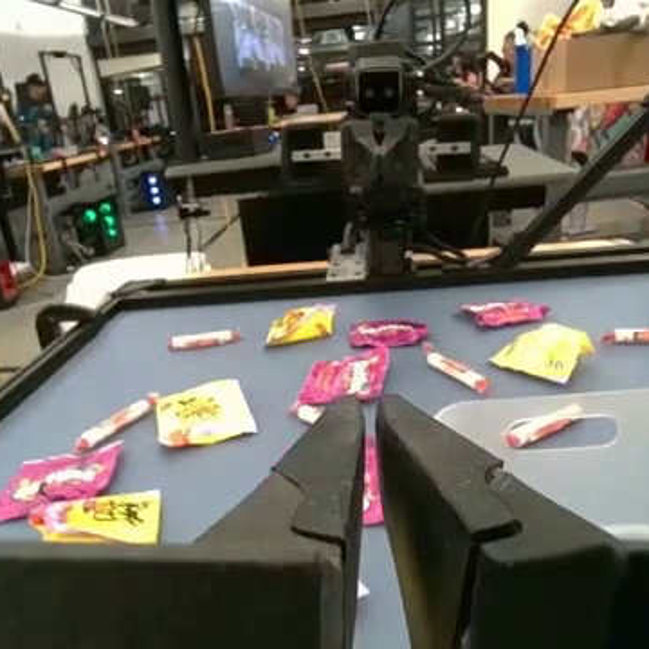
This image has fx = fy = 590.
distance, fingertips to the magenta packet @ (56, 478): 36.8 cm
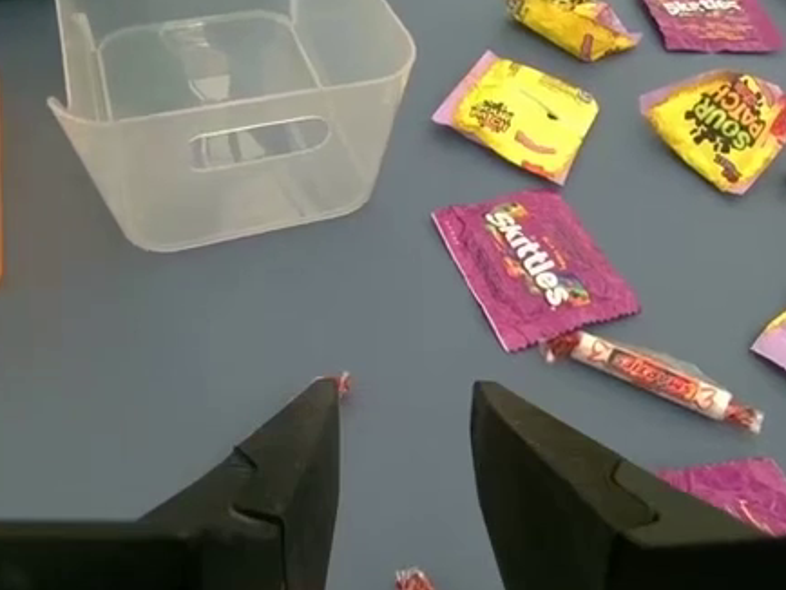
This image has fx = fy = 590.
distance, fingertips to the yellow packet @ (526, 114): 26.3 cm
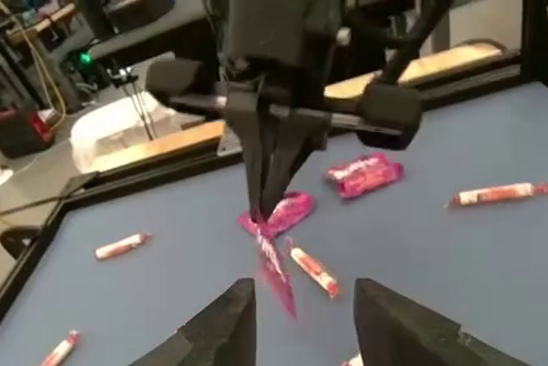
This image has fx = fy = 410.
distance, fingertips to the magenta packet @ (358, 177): 39.5 cm
